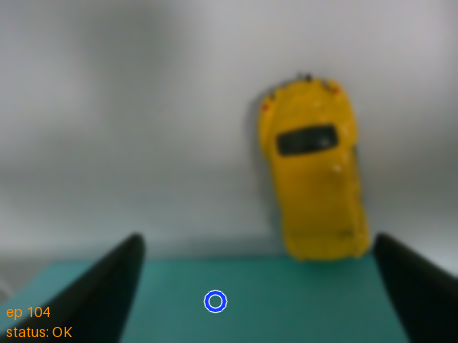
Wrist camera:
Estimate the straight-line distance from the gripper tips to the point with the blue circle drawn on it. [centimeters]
8.5 cm
